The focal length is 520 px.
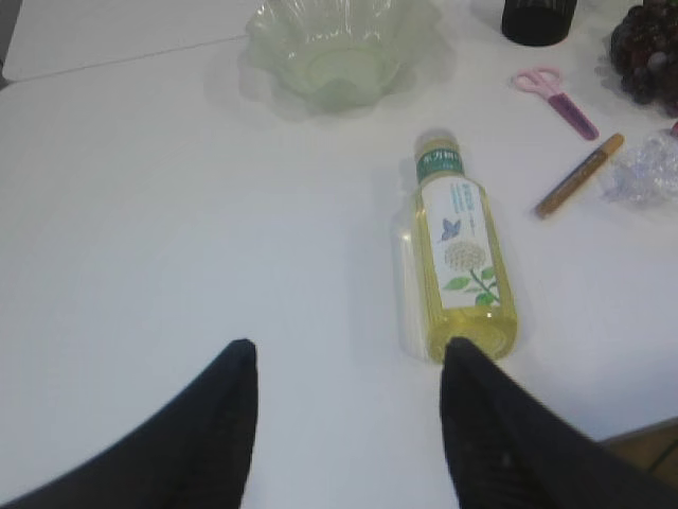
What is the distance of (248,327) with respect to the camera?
409 mm

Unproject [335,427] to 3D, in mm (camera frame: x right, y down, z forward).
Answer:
(-3, 129, 356)

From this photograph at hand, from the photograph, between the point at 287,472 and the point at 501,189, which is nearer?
the point at 287,472

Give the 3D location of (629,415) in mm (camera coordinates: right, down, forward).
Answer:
(192, 117, 348)

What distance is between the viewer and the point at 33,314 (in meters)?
0.432

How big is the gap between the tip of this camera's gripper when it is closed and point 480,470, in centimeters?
3.6

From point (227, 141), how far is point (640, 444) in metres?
0.446

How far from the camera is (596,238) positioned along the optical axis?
1.439 ft

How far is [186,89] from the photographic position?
0.616m

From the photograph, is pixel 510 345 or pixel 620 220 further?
pixel 620 220

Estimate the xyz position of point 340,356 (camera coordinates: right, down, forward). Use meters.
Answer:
(0.001, 0.089, 0.388)

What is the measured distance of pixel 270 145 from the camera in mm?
543

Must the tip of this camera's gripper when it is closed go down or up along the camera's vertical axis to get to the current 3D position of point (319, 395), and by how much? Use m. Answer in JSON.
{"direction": "down", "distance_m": 0.080}

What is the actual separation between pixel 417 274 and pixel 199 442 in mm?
362

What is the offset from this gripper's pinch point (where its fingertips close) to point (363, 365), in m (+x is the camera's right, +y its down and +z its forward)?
(0.016, 0.062, 0.262)

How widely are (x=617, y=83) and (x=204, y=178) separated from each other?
0.447 meters

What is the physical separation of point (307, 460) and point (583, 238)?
0.285 m

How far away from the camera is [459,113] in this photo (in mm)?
552

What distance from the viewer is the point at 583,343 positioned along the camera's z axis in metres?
0.381

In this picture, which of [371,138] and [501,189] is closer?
[501,189]

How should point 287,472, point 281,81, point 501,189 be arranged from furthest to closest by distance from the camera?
point 281,81
point 501,189
point 287,472

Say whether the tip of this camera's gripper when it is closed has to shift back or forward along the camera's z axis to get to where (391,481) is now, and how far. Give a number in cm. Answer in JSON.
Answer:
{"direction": "forward", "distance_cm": 21.2}

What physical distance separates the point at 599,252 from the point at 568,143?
0.436 ft

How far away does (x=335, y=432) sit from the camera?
35.4 centimetres

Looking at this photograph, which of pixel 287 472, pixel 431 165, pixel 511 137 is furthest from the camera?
pixel 511 137

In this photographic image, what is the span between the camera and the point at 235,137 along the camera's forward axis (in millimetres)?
555

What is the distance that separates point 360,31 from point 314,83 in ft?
0.338
